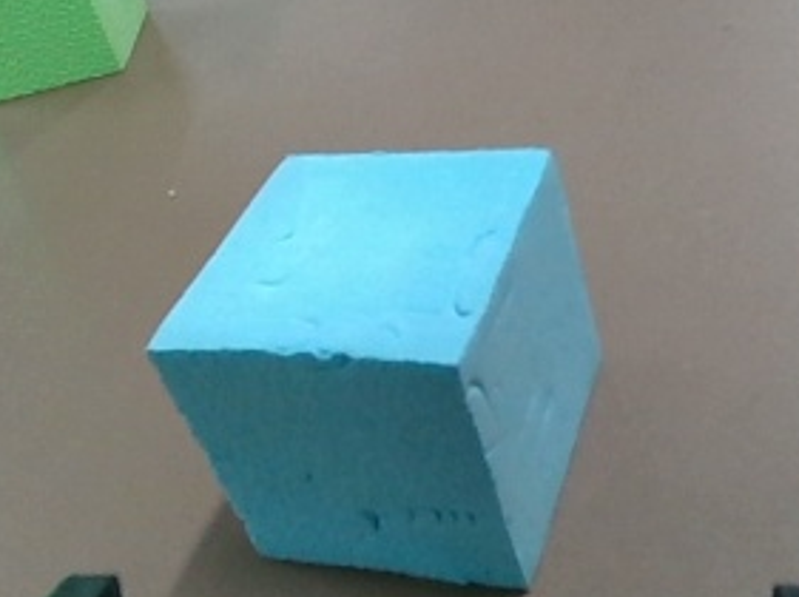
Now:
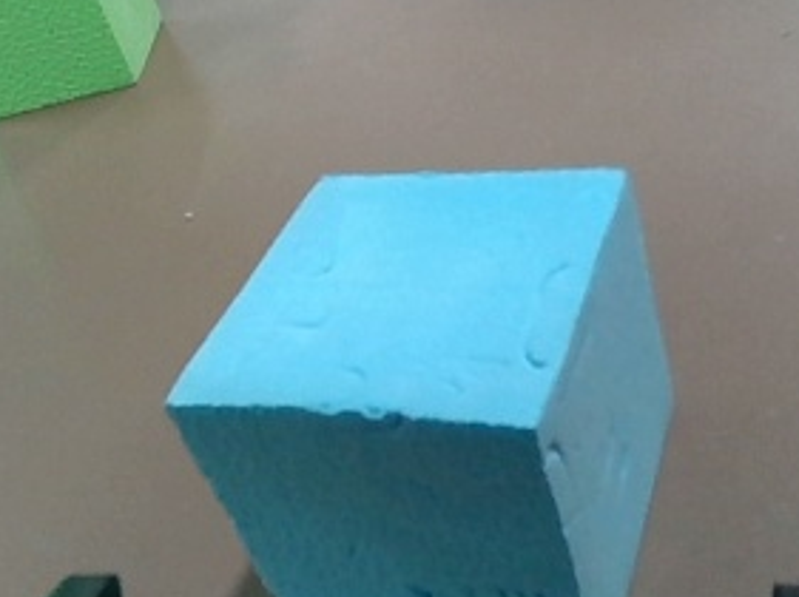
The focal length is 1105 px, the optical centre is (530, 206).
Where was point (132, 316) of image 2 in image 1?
[118, 285]
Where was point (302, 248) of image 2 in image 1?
[268, 218]
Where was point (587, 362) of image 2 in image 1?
[510, 314]
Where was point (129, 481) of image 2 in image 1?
[116, 430]
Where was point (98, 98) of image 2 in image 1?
[86, 84]
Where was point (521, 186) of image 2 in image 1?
[460, 163]
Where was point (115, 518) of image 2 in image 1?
[103, 462]
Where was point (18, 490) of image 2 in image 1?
[16, 438]
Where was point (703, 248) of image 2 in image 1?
[637, 222]
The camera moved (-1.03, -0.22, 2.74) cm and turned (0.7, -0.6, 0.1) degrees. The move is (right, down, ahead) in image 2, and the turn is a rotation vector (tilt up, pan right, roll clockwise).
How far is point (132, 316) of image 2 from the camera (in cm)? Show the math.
Same point in image 1: (118, 285)
Lens distortion: small
With the camera's turn undone = (118, 285) rotated by (-0.7, 0.6, -0.1) degrees = (131, 299)
Parallax in y = 299 - 316 = -17 px
Pixels from centre = 299 - 206 = 93 px
Depth = (focal length · move down - pixels from centre · move ahead) / parallax = (1105 · (-0.22) - 93 · 2.74) / (-17) = (-243.1 - 254.82) / (-17) = -497.92 / (-17) = 29.3 cm
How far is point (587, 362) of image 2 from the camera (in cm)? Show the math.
Same point in image 1: (510, 314)
Lens distortion: small
With the camera's turn undone = (510, 314) rotated by (-0.7, 0.6, -0.1) degrees = (522, 328)
Parallax in x = 522 - 587 = -65 px
Pixels from centre = 522 - 530 = -8 px
Depth = (focal length · move right - pixels from centre · move ahead) / parallax = (1105 · (-1.03) - (-8) · 2.74) / (-65) = (-1138.15 - (-21.92)) / (-65) = -1116.23 / (-65) = 17.2 cm
